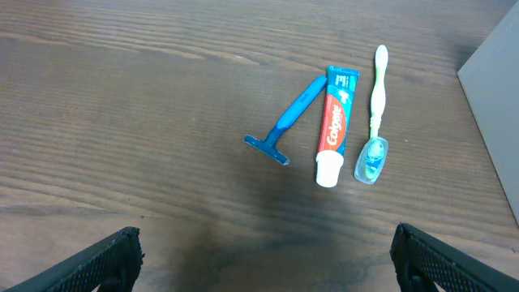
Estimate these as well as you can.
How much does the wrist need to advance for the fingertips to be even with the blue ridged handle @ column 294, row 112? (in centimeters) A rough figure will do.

Approximately 16 centimeters.

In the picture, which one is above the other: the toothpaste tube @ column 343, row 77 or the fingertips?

The toothpaste tube @ column 343, row 77.

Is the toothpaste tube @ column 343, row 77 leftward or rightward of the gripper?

Right.

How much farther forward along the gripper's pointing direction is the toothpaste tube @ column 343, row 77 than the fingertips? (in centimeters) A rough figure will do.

Approximately 20 centimeters.

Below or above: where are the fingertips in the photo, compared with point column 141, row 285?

Above.

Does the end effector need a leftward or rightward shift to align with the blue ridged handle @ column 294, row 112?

Right.

